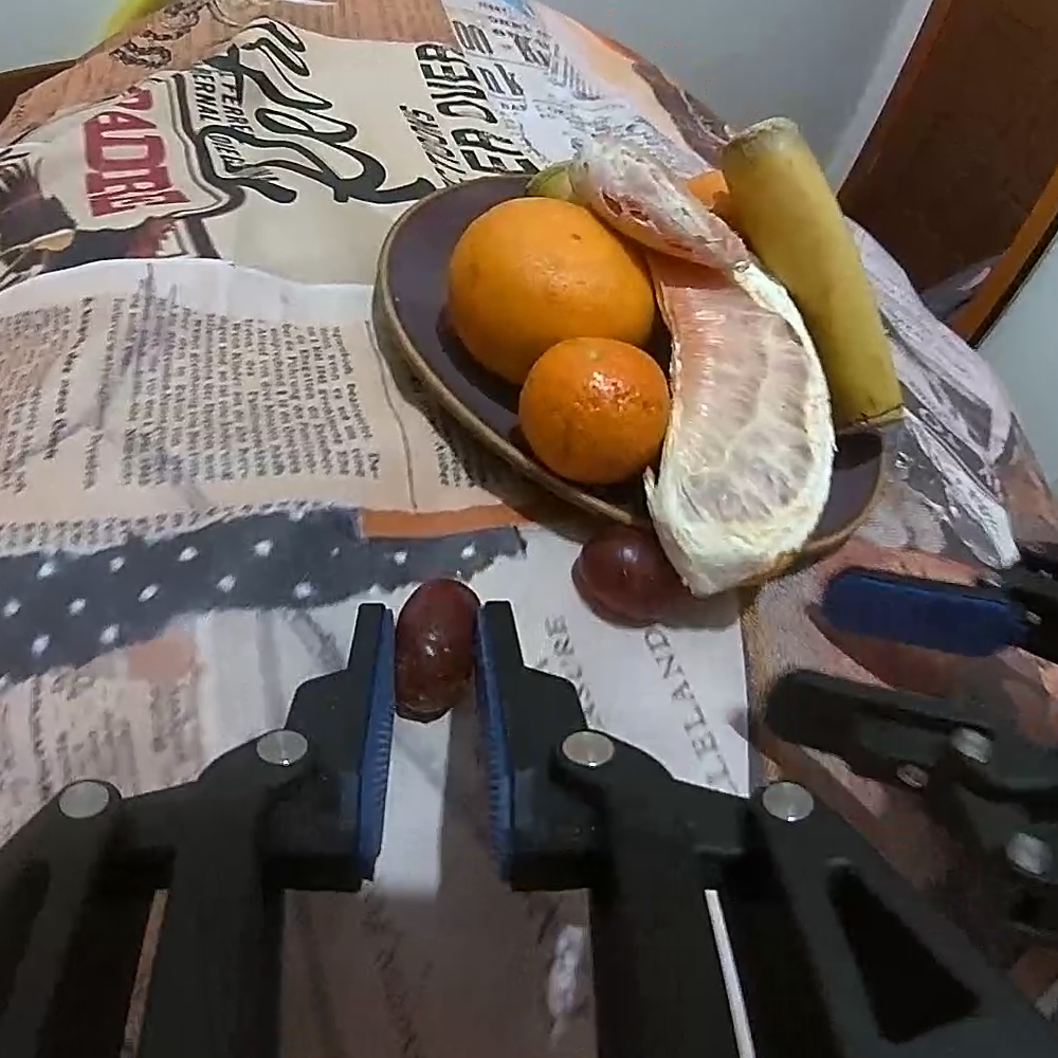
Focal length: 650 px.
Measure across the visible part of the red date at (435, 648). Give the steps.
Physical span ≈ 2.9 cm
Edges: (430, 721), (440, 579)
Apparent span = sqrt((440 - 430)^2 + (721 - 579)^2) = 142 px
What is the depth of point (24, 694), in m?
0.10
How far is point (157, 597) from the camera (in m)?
0.12
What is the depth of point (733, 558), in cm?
13.2
